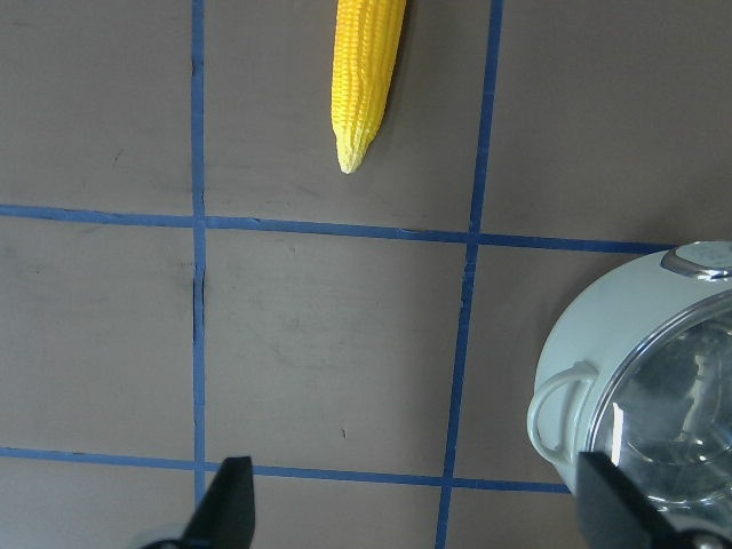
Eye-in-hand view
three-part end effector move to the corn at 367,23: 1 inch left, then 9 inches up, then 10 inches forward.
finger-to-lid at 661,423 gap: 14 inches.
